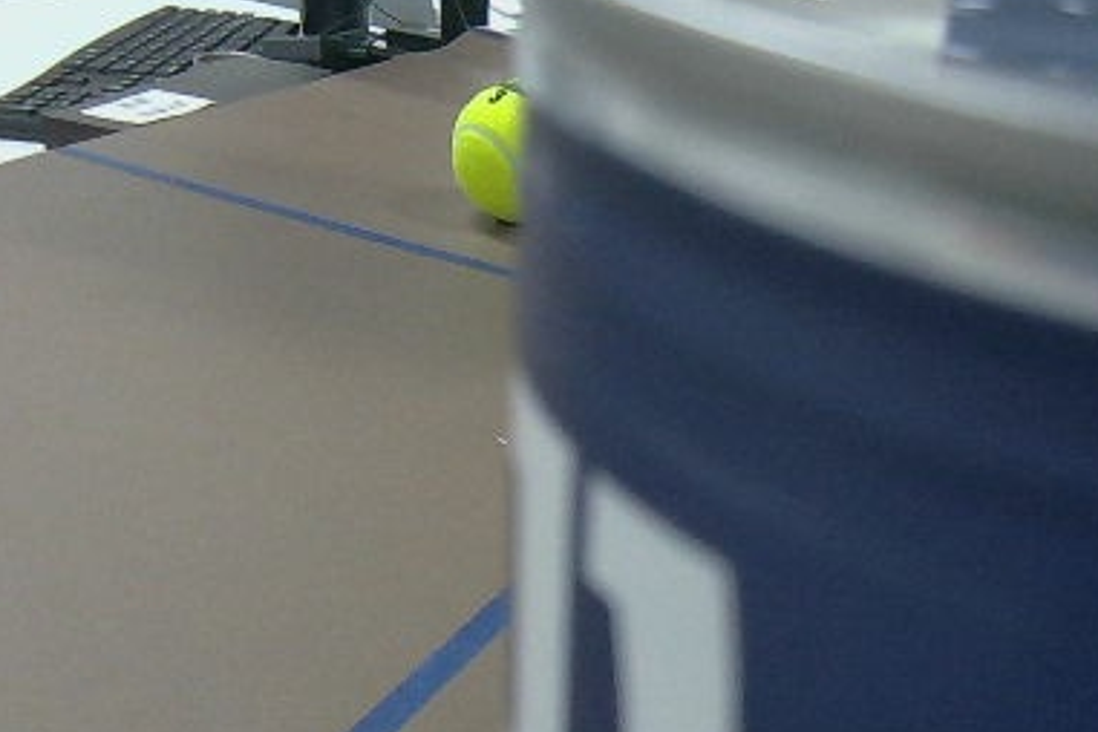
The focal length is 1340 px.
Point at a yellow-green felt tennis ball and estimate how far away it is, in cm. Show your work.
Position in the image: (488, 128)
Edge pixels: (488, 87), (488, 214)
Size in pixels = 214 - 87 = 127 px
True size ≈ 5.8 cm
Depth = focal length * true size / size in pixels = 1340 * 5.8 / 127 = 61.2 cm
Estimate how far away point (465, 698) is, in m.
0.346
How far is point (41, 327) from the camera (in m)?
0.502
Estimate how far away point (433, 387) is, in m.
0.498
